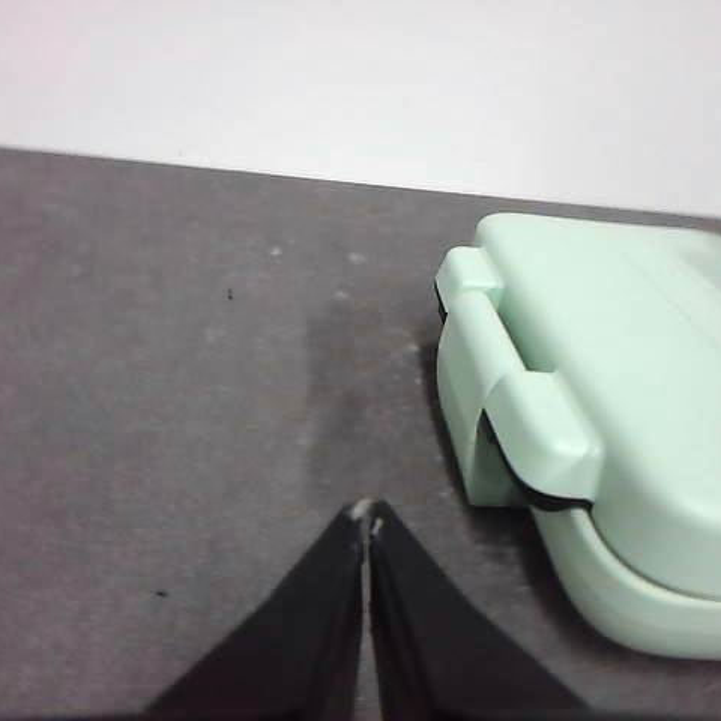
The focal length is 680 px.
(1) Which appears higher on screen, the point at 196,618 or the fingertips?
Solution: the fingertips
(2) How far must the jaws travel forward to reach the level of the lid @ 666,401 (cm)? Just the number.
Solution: 11.6
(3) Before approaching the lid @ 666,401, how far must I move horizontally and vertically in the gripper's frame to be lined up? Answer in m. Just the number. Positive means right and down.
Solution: (+0.105, +0.027)
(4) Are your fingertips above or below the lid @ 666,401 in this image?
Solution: below
